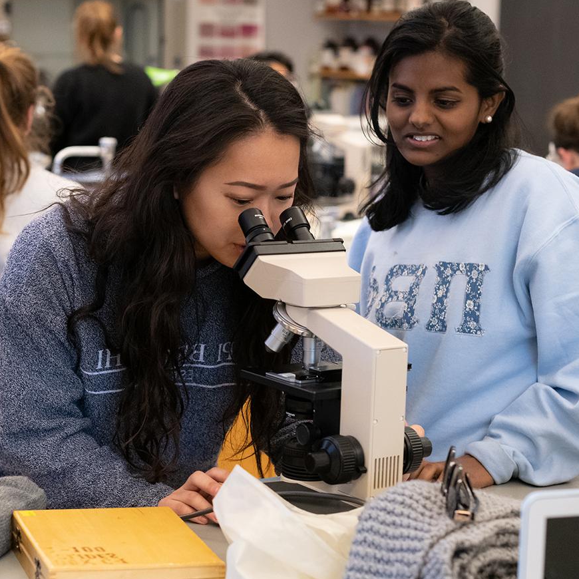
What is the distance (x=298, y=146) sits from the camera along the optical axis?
1.33 m

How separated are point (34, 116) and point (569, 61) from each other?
131 inches

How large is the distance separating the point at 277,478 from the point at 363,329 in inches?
13.5

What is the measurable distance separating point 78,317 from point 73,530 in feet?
1.09

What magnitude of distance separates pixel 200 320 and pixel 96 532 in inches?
17.0

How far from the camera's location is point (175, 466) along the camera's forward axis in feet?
4.67

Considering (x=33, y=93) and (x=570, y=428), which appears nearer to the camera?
(x=570, y=428)

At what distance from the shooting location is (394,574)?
847mm

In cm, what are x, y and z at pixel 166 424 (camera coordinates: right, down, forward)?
(-18, 20, 137)

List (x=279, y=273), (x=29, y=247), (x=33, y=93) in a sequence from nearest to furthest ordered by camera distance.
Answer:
(x=279, y=273)
(x=29, y=247)
(x=33, y=93)

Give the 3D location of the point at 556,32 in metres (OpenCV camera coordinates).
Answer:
(1.44, -1.39, 5.11)

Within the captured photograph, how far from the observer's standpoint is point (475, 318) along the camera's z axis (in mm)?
1428

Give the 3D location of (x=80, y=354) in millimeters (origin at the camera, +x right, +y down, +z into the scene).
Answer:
(-288, 90, 1313)

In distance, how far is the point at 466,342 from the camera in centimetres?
143

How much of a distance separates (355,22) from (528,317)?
5.92 m

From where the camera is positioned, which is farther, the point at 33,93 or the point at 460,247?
the point at 33,93

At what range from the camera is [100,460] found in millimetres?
1271

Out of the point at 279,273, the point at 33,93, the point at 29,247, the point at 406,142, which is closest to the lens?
the point at 279,273

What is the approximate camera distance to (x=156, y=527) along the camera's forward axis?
1.09 metres

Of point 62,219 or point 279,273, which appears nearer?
point 279,273

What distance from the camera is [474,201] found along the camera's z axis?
1.49m

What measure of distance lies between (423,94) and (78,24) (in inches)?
140

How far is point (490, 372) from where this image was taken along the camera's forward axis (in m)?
1.42
